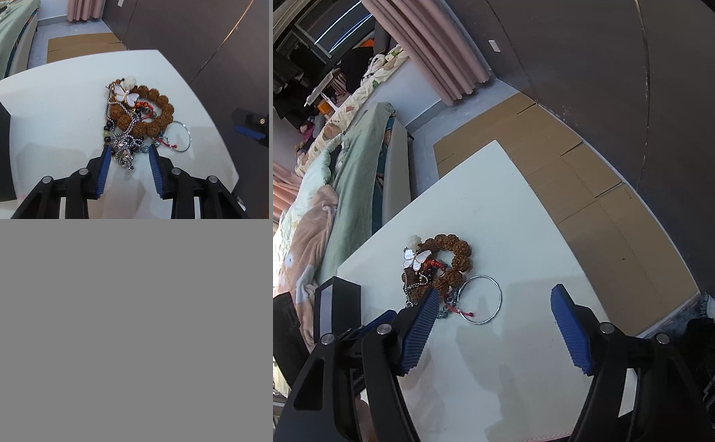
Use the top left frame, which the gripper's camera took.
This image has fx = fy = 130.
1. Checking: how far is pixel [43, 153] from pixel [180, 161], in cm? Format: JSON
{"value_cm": 18.2}
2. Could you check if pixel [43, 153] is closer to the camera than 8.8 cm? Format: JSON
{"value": false}
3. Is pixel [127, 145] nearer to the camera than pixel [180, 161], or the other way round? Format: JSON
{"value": "pixel [127, 145]"}
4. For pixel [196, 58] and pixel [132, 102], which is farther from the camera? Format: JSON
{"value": "pixel [196, 58]"}
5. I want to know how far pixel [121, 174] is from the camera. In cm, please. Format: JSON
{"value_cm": 13.1}
